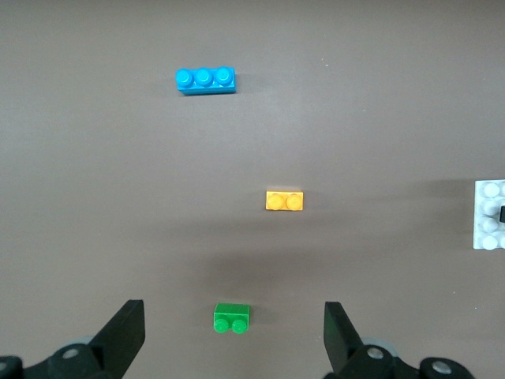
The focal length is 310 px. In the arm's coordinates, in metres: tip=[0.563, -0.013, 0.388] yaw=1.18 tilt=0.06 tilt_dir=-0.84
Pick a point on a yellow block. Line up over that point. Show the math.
Yellow block: pixel (279, 200)
Spot straight below the gripper: (255, 196)
Gap right in the picture: about 0.043 m
Gap up in the picture: about -0.003 m
Picture right, in the arm's axes = (cos(yaw), sin(yaw)) = (cos(1.18), sin(1.18)) = (0.381, 0.925)
Picture up, in the arm's axes = (-sin(yaw), cos(yaw)) = (-0.925, 0.381)
Move = gap right * picture right + gap up * picture up = 0.043 * (0.381, 0.925) + (-0.003) * (-0.925, 0.381) = (0.019, 0.039) m
Target = tip + move = (0.563, -0.013) + (0.019, 0.039) = (0.582, 0.026) m
Length of the move = sqrt(0.019^2 + 0.039^2) = 0.043 m
Lined up before the move (within 0.02 m)? 0.043 >= 0.02, so no
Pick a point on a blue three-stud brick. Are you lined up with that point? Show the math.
Blue three-stud brick: pixel (203, 80)
Spot straight below the gripper: (255, 196)
Gap right in the picture: about -0.076 m
Gap up in the picture: about 0.194 m
Picture right, in the arm's axes = (cos(yaw), sin(yaw)) = (cos(1.18), sin(1.18)) = (0.381, 0.925)
Picture up, in the arm's axes = (-sin(yaw), cos(yaw)) = (-0.925, 0.381)
Move = gap right * picture right + gap up * picture up = -0.076 * (0.381, 0.925) + 0.194 * (-0.925, 0.381) = (-0.208, 0.004) m
Target = tip + move = (0.563, -0.013) + (-0.208, 0.004) = (0.355, -0.009) m
Length of the move = sqrt((-0.208)^2 + 0.004^2) = 0.208 m
Lined up (within 0.02 m)? 0.208 >= 0.02, so no
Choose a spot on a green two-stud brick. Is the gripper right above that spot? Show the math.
Green two-stud brick: pixel (230, 316)
Spot straight below the gripper: (255, 196)
Gap right in the picture: about -0.047 m
Gap up in the picture: about -0.212 m
Picture right, in the arm's axes = (cos(yaw), sin(yaw)) = (cos(1.18), sin(1.18)) = (0.381, 0.925)
Picture up, in the arm's axes = (-sin(yaw), cos(yaw)) = (-0.925, 0.381)
Move = gap right * picture right + gap up * picture up = -0.047 * (0.381, 0.925) + (-0.212) * (-0.925, 0.381) = (0.178, -0.124) m
Target = tip + move = (0.563, -0.013) + (0.178, -0.124) = (0.741, -0.137) m
Length of the move = sqrt(0.178^2 + (-0.124)^2) = 0.217 m
Lined up (within 0.02 m)? 0.217 >= 0.02, so no
